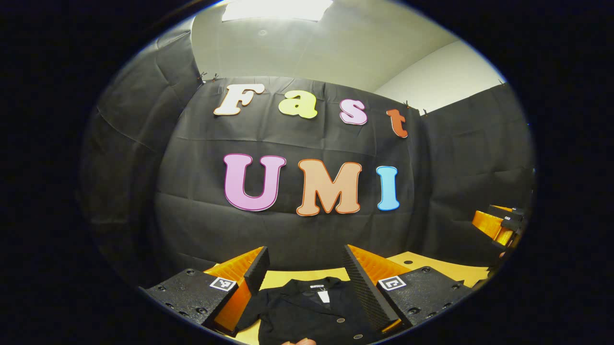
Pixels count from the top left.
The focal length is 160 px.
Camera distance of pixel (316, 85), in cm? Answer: 87.2cm
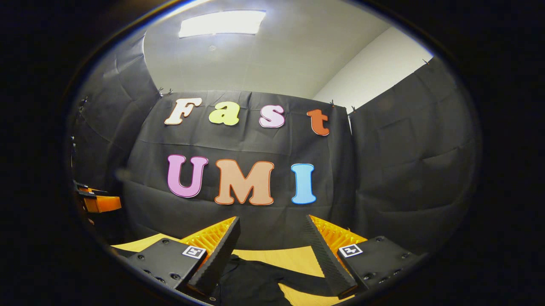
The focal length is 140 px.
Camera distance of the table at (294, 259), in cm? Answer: 55.6cm
